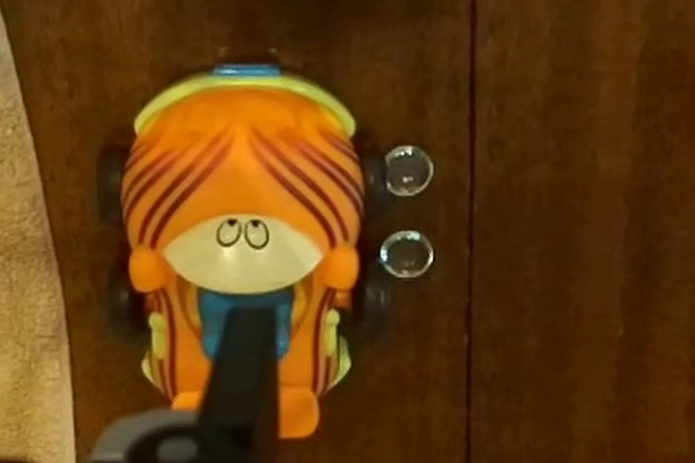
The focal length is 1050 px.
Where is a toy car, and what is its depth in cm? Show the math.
Location: (234, 192)
Endpoints: (126, 257), (358, 247)
Size in pixels = sqrt((358 - 126)^2 + (257 - 247)^2) = 232 px
True size ≈ 7.1 cm
Depth = focal length * true size / size in pixels = 1050 * 7.1 / 232 = 32.1 cm
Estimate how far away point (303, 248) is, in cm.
31.5
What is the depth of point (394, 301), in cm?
40.1
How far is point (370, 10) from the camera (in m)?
0.366
